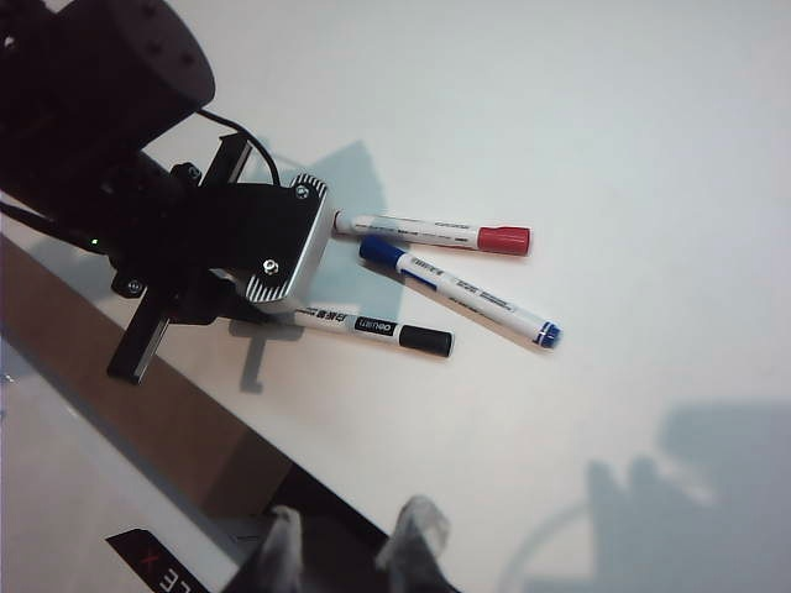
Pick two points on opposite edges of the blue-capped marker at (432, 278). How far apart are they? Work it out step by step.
Real span ≈ 14.4 cm
Opposite edges: (361, 243), (558, 340)
Span in pixels = √((558 - 361)² + (340 - 243)²) = 220 px
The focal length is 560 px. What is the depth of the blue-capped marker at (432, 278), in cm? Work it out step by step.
Depth = focal length × real span / span in pixels = 560 × 14.4 / 220 = 36.7 cm
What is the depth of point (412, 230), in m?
0.375
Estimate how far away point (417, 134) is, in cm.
40.9
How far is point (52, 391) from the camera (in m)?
0.460
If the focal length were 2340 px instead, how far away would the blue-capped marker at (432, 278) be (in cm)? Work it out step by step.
Depth = focal length × real span / span in pixels = 2340 × 14.4 / 220 = 153.2 cm
